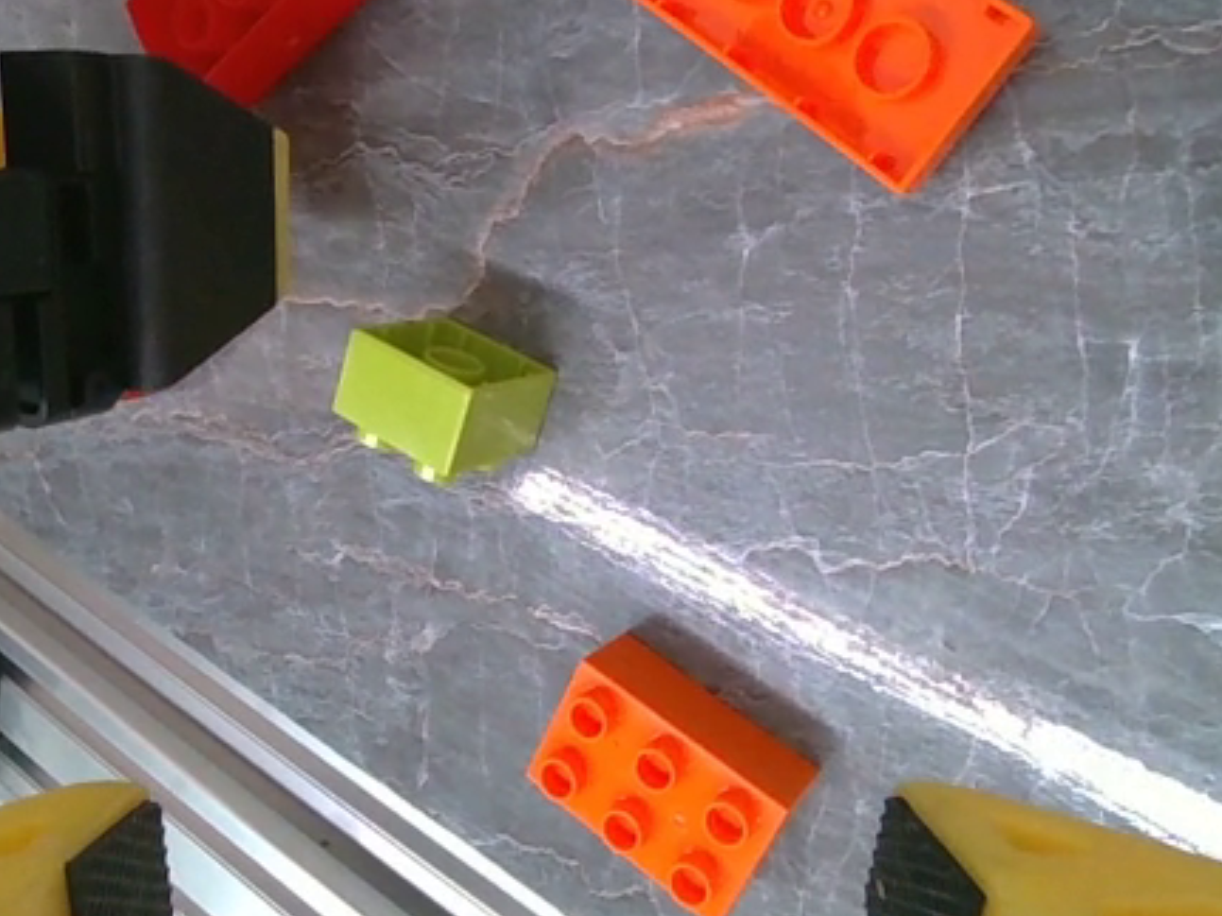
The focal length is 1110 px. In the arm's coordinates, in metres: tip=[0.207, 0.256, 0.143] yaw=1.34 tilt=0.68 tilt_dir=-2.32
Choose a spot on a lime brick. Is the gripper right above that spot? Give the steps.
Lime brick: pixel (443, 395)
Going straight down, the gripper lands at: (930, 532)
Gap right in the image ≈ -0.083 m
Gap up in the image ≈ 0.022 m
Image right, in the arm's axes = (cos(yaw), sin(yaw)) = (cos(1.34), sin(1.34)) = (0.229, 0.973)
Image up, in the arm's axes = (-sin(yaw), cos(yaw)) = (-0.973, 0.229)
Move = gap right × image right + gap up × image up = -0.083 × (0.229, 0.973) + 0.022 × (-0.973, 0.229) = (-0.040, -0.076) m
Target = tip + move = (0.207, 0.256) + (-0.040, -0.076) = (0.167, 0.180) m
Distance to move = √((-0.040)² + (-0.076)²) = 0.086 m
Lined up (within 0.02 m)? 0.086 ≥ 0.02, so no
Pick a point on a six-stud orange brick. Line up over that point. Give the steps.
Six-stud orange brick: pixel (673, 775)
Going straight down, the gripper lands at: (930, 532)
Gap right in the image ≈ -0.039 m
Gap up in the image ≈ -0.048 m
Image right, in the arm's axes = (cos(yaw), sin(yaw)) = (cos(1.34), sin(1.34)) = (0.229, 0.973)
Image up, in the arm's axes = (-sin(yaw), cos(yaw)) = (-0.973, 0.229)
Move = gap right × image right + gap up × image up = -0.039 × (0.229, 0.973) + (-0.048) × (-0.973, 0.229) = (0.038, -0.049) m
Target = tip + move = (0.207, 0.256) + (0.038, -0.049) = (0.245, 0.207) m
Distance to move = √(0.038² + (-0.049)²) = 0.062 m
Already lined up (within 0.02 m)? 0.062 ≥ 0.02, so no
